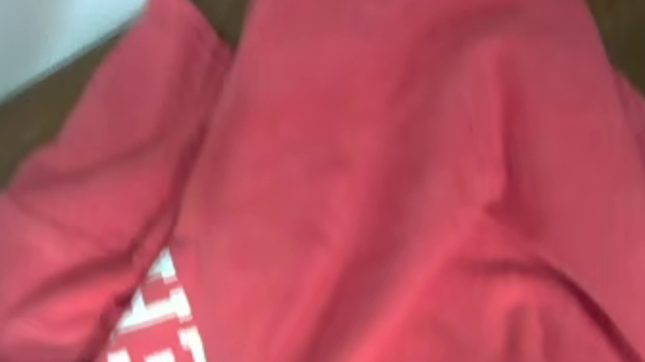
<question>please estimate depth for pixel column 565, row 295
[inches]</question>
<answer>11.9 in</answer>
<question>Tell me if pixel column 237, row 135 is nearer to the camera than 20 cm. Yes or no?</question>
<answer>no</answer>
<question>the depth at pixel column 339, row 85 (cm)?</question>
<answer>35.2 cm</answer>
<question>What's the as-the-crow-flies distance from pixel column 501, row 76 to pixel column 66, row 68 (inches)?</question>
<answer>10.5 in</answer>
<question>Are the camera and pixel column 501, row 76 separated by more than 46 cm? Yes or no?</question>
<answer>no</answer>
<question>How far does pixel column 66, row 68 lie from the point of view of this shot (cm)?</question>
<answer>40.3 cm</answer>
